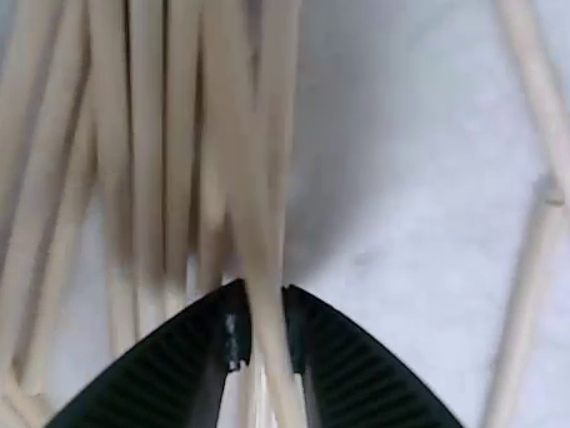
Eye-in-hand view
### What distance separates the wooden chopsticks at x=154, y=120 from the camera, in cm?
about 10.8 cm

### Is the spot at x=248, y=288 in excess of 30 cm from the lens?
no

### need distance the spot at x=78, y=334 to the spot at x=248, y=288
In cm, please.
about 4.4 cm

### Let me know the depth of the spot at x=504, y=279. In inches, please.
about 4.9 in

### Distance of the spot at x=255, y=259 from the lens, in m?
about 0.118 m

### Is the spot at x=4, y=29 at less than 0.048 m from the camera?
no

